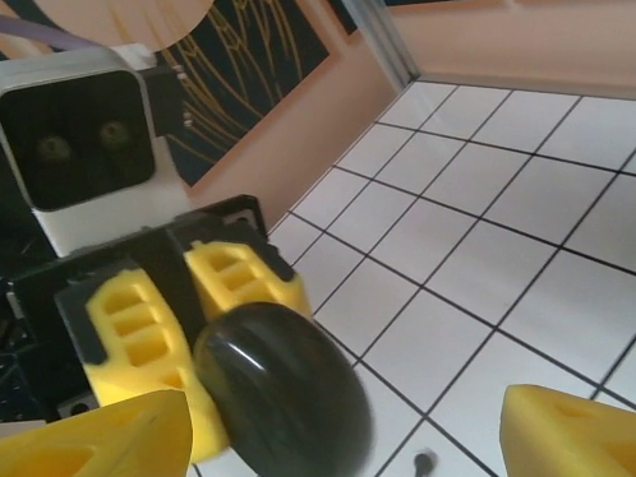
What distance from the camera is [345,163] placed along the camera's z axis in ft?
2.542

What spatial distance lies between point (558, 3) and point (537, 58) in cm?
9.3

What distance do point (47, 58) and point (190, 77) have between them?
1.957 ft

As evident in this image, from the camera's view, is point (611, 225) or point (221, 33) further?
point (221, 33)

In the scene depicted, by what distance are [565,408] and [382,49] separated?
2.733 feet

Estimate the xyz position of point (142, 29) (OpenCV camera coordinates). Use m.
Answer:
(-0.233, -0.277, 0.667)

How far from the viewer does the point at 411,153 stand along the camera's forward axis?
694mm

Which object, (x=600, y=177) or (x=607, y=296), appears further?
(x=600, y=177)

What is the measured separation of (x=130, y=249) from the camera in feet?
0.588

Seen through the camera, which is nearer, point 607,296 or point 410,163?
point 607,296

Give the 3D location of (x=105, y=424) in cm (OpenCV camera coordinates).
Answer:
(-3.2, 2.8, 7.8)

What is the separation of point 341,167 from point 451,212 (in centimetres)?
24.3

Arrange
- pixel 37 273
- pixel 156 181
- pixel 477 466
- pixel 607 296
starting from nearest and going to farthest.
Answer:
pixel 37 273 < pixel 156 181 < pixel 477 466 < pixel 607 296

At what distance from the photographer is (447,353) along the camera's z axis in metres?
0.461

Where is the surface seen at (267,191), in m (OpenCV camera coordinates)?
(-0.081, -0.076, 0.819)

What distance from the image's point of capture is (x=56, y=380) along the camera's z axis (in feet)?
0.590

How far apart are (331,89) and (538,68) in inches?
12.70

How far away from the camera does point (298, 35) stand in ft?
2.529

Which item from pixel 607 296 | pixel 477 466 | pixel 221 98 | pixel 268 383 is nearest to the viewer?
pixel 268 383

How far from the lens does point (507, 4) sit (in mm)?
604

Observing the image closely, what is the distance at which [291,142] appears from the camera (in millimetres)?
817

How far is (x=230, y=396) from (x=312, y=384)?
21 millimetres

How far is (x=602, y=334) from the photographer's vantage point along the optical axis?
0.392 meters
